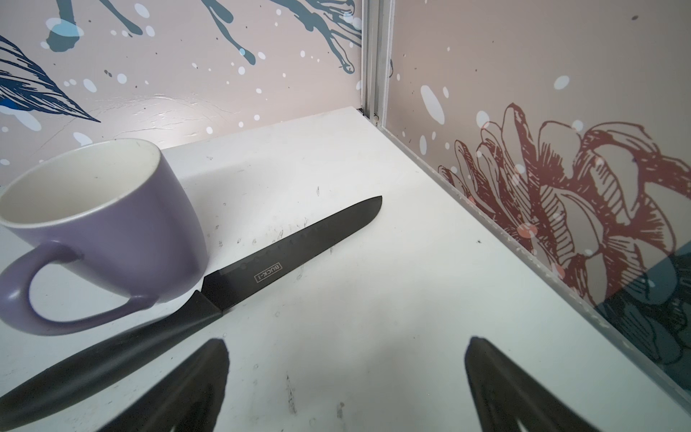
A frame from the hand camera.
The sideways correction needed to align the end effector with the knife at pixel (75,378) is 178 millimetres left.
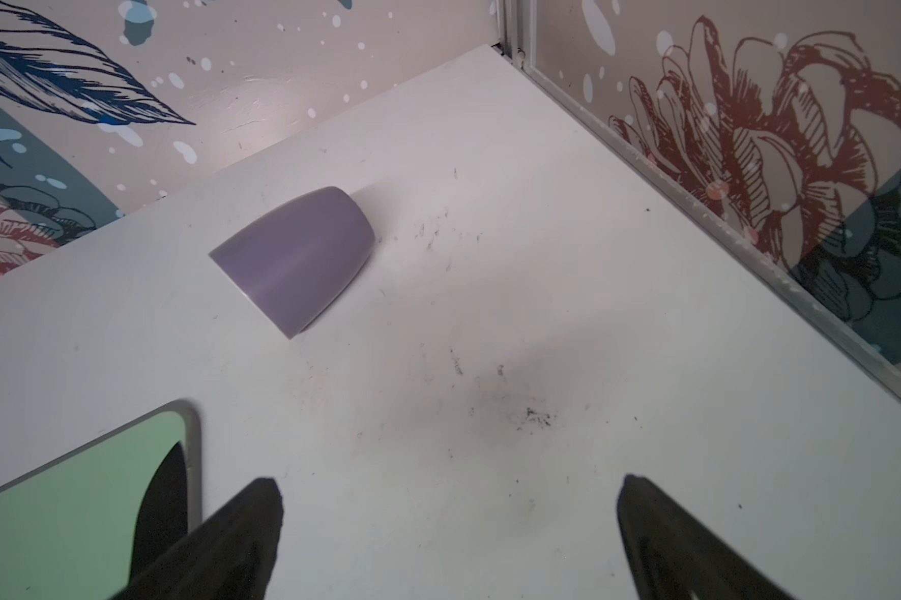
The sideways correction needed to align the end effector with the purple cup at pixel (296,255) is 113 millimetres left.
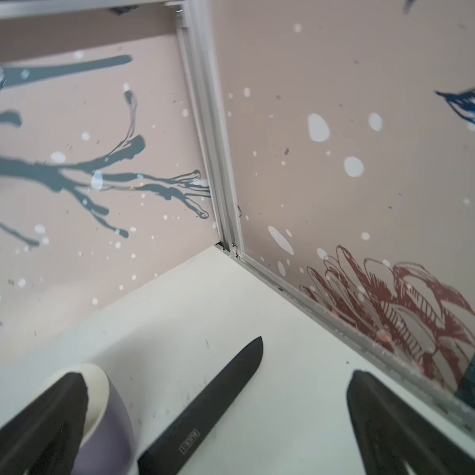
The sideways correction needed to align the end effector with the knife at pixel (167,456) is 51 millimetres left.
